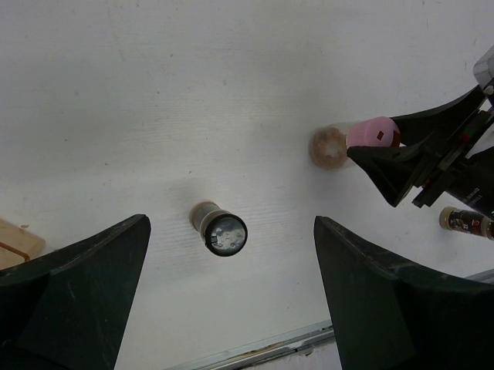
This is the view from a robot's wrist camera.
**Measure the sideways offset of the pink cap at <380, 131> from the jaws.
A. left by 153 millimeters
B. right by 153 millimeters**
B. right by 153 millimeters

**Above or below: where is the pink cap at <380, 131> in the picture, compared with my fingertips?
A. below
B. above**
B. above

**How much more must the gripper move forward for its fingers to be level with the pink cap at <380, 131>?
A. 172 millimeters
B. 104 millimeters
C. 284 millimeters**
A. 172 millimeters

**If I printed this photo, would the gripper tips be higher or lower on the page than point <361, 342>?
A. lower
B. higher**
B. higher

